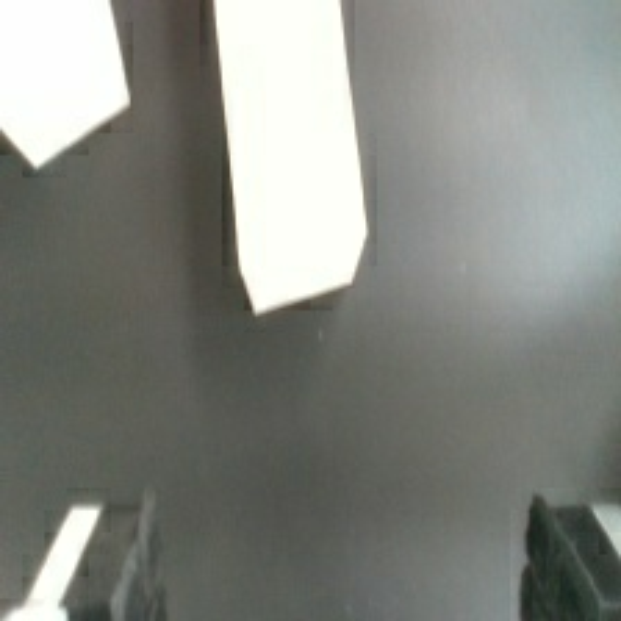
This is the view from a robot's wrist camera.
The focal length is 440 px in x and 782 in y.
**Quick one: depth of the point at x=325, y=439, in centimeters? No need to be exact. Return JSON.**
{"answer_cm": 13}

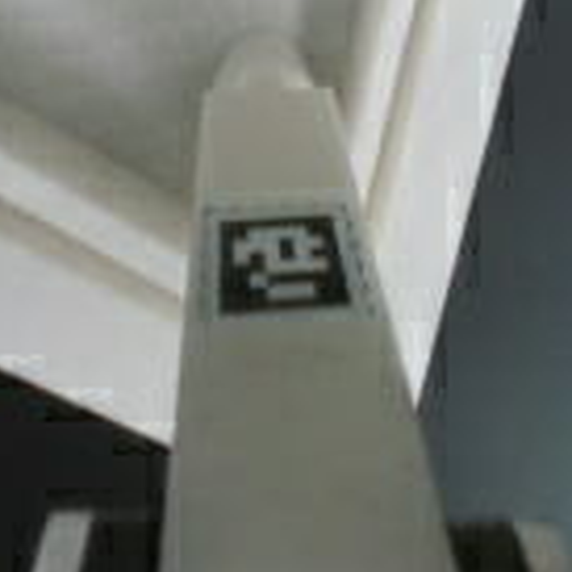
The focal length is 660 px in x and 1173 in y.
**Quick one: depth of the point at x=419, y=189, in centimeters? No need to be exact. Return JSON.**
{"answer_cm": 18}

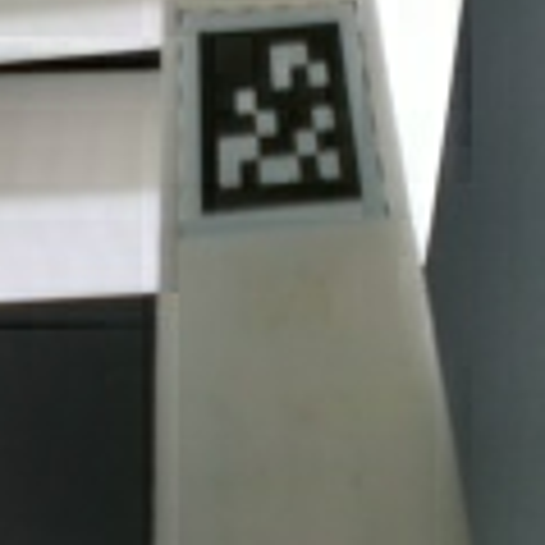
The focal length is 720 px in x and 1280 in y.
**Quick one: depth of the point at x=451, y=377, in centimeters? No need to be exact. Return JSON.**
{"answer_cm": 26}

